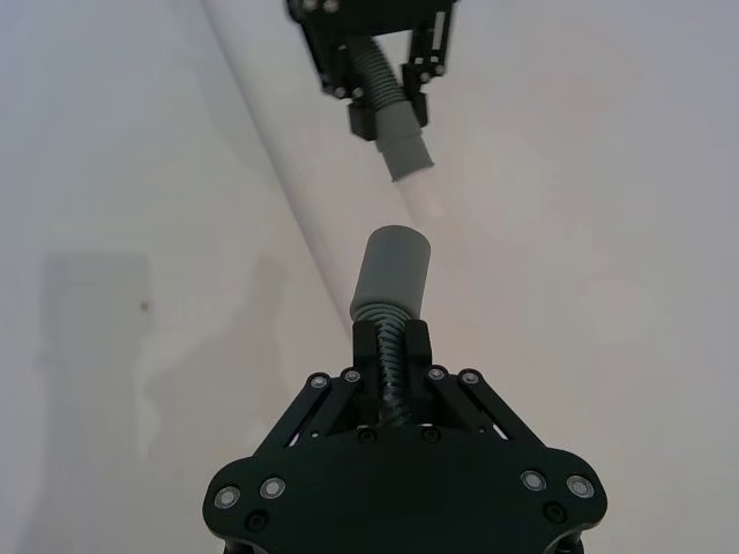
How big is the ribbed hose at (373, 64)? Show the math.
Physical span: about 3.0 cm
Endpoints: (361, 37), (390, 104)
Apparent span = sqrt((390 - 361)^2 + (104 - 37)^2) = 73 px
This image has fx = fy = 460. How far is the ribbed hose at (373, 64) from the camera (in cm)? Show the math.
Depth = focal length * physical span / apparent span = 460 * 3.0 / 73 = 18.9 cm
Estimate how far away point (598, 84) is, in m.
0.36
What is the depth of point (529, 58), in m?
0.36
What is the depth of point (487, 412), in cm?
14.0
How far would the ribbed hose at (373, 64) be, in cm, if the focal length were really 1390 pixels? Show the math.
Depth = focal length * physical span / apparent span = 1390 * 3.0 / 73 = 57.1 cm
